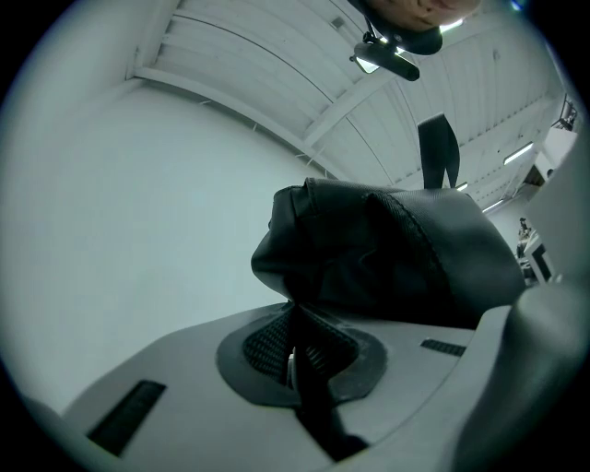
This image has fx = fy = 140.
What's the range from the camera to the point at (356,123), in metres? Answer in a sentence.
From where the picture was taken, the point at (356,123) is about 1.257 metres away.
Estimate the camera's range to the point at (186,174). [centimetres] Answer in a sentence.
The depth of the point at (186,174) is 61.7 centimetres.
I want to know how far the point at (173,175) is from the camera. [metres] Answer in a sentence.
The distance from the camera to the point at (173,175) is 0.565 metres.
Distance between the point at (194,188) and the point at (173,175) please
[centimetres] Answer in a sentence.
A straight line from the point at (194,188) to the point at (173,175) would be 14.3 centimetres long.
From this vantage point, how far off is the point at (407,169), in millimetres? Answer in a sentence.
Seen from the camera, the point at (407,169) lies at a depth of 1809 millimetres.
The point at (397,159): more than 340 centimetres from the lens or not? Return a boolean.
False
